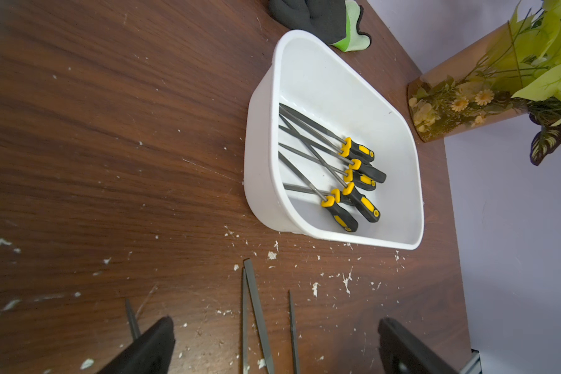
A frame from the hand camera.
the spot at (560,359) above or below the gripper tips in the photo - Below
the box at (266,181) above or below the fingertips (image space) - Above
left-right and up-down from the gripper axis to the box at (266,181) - Left by 0.6 cm and up by 3.4 cm
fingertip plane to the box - 7.6 cm
